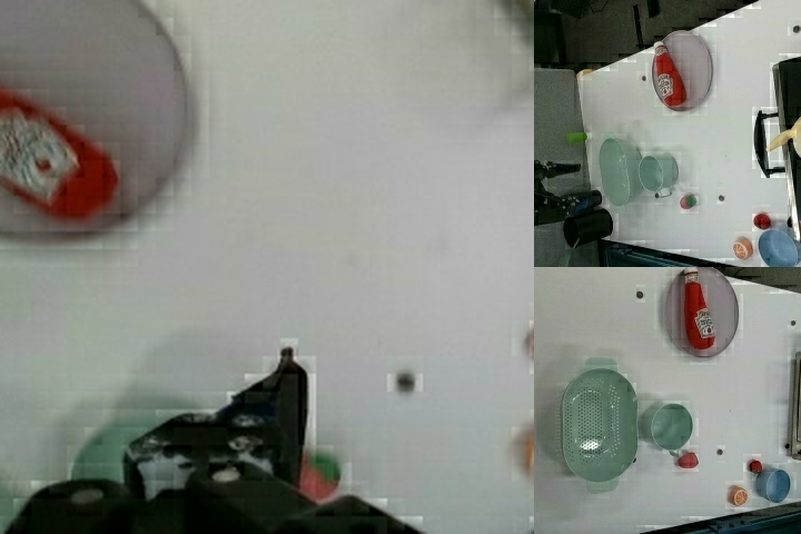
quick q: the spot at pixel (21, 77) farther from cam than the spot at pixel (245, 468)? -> Yep
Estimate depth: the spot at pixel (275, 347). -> I'd say 0.559 m.
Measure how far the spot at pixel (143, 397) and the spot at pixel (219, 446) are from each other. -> Approximately 0.463 m.
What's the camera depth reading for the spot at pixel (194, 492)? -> About 0.101 m from the camera.
